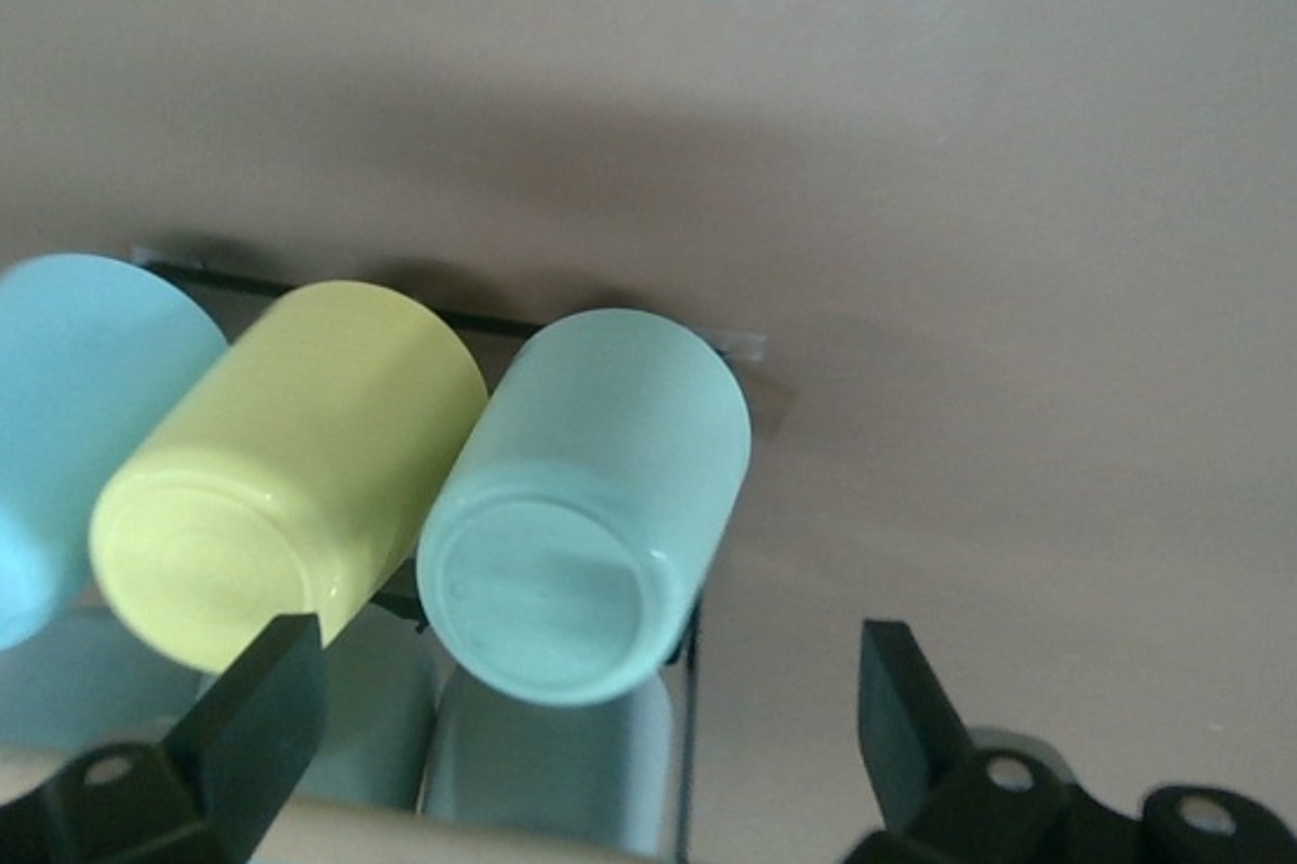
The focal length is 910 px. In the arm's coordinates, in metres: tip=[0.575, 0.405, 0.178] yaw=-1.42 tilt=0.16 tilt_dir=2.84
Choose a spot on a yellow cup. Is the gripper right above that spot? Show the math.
Yellow cup: at (283, 488)
Going straight down, the gripper lands at: (621, 546)
Gap right in the picture ~ -0.069 m
Gap up in the picture ~ 0.017 m
Picture right, in the arm's axes = (cos(yaw), sin(yaw)) = (cos(-1.42), sin(-1.42)) = (0.150, -0.989)
Picture up, in the arm's axes = (-sin(yaw), cos(yaw)) = (0.989, 0.150)
Move = gap right * picture right + gap up * picture up = -0.069 * (0.150, -0.989) + 0.017 * (0.989, 0.150) = (0.006, 0.071) m
New position = tip + move = (0.575, 0.405) + (0.006, 0.071) = (0.581, 0.476) m
Length of the move = sqrt(0.006**2 + 0.071**2) = 0.071 m
Lined up (within 0.02 m)? 0.071 >= 0.02, so no
